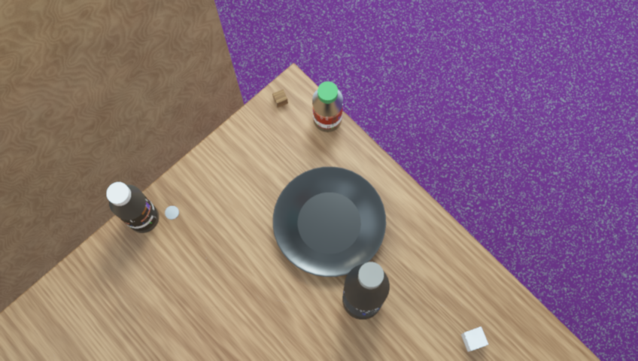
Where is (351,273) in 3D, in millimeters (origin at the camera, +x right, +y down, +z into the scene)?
(43, 121, 925)

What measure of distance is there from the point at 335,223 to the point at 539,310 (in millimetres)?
331

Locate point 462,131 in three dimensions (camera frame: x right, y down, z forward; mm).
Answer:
(431, -148, 2129)

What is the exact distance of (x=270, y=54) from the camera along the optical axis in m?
2.210

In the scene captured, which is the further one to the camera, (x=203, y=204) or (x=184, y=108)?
(x=184, y=108)

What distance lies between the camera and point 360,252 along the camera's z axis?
42.27 inches

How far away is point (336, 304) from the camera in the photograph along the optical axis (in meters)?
1.064

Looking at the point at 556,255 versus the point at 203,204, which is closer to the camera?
the point at 203,204

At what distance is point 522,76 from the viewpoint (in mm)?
2179

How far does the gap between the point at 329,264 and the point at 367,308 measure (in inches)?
6.24

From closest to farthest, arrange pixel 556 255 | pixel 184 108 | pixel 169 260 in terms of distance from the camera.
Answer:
pixel 169 260 < pixel 184 108 < pixel 556 255

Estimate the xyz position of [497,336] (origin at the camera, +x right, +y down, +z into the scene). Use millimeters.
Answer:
(264, 231, 1047)

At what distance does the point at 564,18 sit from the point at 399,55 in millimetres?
539

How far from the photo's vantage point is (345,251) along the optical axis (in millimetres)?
1081

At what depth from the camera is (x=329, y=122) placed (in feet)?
3.617

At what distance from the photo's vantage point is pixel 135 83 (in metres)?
1.347

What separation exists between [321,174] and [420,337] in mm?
289

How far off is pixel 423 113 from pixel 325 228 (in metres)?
1.132

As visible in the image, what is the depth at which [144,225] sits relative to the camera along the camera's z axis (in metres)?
1.062

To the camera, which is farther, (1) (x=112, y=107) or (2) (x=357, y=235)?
(1) (x=112, y=107)

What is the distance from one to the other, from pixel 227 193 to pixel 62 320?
0.311 metres

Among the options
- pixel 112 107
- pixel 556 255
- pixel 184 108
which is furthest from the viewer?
pixel 556 255

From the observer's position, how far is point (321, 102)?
1058 mm
